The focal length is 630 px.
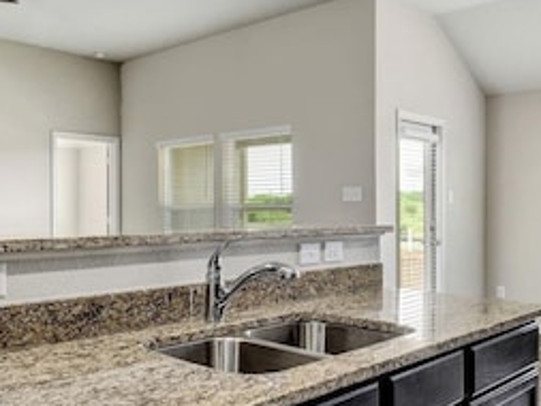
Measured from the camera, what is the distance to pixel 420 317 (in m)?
2.14

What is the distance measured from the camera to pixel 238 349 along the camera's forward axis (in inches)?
74.0

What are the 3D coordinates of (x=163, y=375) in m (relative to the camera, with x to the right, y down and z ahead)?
(-0.24, 0.38, 1.36)

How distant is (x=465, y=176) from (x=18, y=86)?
14.2ft

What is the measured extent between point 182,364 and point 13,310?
1.47 ft

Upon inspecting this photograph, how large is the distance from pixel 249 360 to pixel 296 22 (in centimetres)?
387

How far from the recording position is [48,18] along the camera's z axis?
5165 millimetres

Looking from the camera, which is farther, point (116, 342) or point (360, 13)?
point (360, 13)

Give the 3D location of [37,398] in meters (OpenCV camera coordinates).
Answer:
(-0.45, 0.37, 1.15)

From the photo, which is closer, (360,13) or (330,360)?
(330,360)

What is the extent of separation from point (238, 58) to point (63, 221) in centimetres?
430

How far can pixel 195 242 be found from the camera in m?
1.96

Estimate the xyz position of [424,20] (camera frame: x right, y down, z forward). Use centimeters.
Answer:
(122, -151, 540)

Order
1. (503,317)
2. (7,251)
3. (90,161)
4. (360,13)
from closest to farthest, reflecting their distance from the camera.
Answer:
1. (7,251)
2. (503,317)
3. (360,13)
4. (90,161)

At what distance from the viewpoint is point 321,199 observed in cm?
508

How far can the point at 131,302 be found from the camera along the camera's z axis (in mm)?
1792

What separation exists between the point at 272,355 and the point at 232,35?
4.37 m

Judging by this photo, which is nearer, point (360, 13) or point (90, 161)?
point (360, 13)

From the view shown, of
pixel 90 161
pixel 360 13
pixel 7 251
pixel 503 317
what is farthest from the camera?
pixel 90 161

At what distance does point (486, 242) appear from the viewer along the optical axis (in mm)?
6509

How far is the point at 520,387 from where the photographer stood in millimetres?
2225

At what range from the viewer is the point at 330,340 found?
2.16 m

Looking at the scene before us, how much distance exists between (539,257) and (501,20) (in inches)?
89.6
